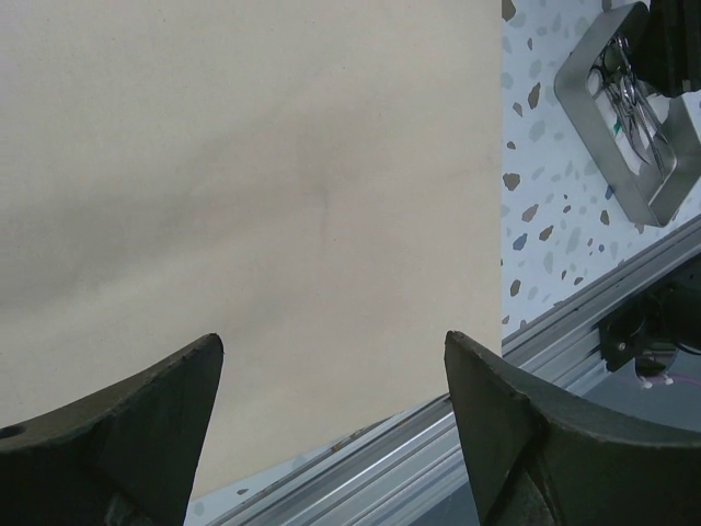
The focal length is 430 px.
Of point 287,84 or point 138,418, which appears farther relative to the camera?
point 287,84

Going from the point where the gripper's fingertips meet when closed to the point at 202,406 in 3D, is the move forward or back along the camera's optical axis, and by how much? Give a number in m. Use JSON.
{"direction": "back", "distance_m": 0.023}

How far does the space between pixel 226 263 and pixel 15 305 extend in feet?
0.354

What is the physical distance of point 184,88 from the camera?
0.748 ft

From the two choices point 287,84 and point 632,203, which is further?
point 632,203

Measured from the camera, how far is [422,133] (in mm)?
300

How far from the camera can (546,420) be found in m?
0.076

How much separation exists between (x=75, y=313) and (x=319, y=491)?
226mm

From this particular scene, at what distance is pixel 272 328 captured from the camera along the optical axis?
28.6 centimetres

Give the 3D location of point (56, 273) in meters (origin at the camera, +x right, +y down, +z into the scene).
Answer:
(-0.159, 0.004, 0.223)

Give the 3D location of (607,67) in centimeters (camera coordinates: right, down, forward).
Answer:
(20.7, -16.5, 35.0)

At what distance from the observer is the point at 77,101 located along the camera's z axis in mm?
209

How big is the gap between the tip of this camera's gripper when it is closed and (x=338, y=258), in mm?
150

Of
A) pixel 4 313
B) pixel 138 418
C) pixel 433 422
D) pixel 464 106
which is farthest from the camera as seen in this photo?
pixel 433 422

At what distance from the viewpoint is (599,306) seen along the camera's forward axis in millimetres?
452

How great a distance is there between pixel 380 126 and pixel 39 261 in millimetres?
212

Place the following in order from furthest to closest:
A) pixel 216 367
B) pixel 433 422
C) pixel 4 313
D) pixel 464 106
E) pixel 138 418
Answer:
pixel 433 422 > pixel 464 106 > pixel 4 313 > pixel 216 367 > pixel 138 418

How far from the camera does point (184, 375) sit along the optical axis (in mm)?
113

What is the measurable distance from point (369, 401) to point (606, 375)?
310mm

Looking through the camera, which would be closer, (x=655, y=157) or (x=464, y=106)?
(x=464, y=106)

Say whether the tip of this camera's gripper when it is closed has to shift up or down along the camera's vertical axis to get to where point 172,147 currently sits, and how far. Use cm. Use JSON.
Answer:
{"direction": "up", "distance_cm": 9.0}

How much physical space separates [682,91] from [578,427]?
371 millimetres

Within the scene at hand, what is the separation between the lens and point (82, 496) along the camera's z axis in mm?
70

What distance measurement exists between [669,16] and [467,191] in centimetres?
18.6

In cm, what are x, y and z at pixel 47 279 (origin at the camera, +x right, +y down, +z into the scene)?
(-16.3, 0.7, 22.2)

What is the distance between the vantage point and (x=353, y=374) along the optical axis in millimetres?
325

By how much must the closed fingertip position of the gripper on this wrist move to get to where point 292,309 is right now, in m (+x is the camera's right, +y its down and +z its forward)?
(-0.036, 0.005, 0.142)
